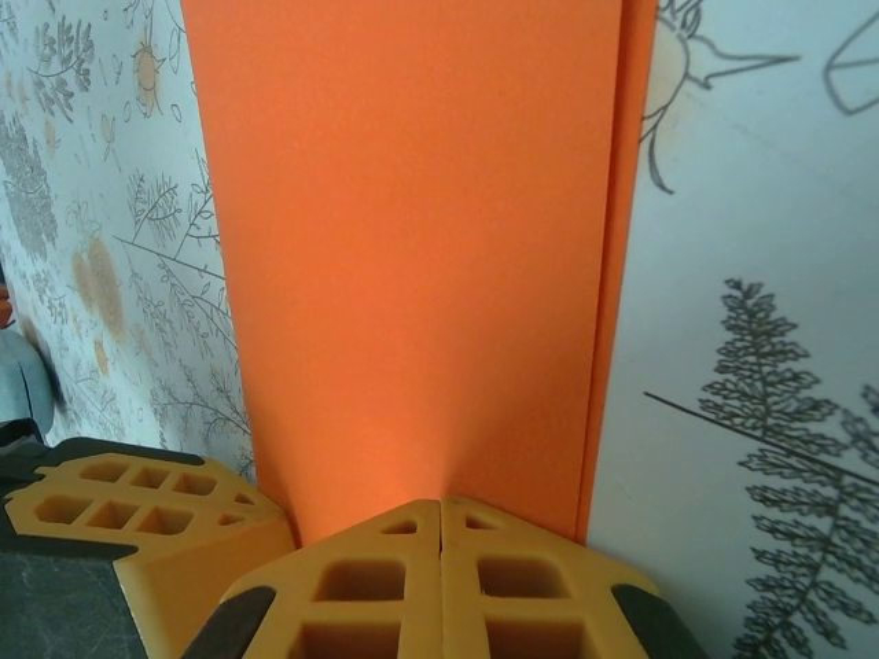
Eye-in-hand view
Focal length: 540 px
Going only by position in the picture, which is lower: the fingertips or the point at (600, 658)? the point at (600, 658)
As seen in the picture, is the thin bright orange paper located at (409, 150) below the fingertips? no
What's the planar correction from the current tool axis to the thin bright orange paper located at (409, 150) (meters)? left by 0.01 and up by 0.06
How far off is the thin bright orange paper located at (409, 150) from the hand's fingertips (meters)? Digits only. 0.06
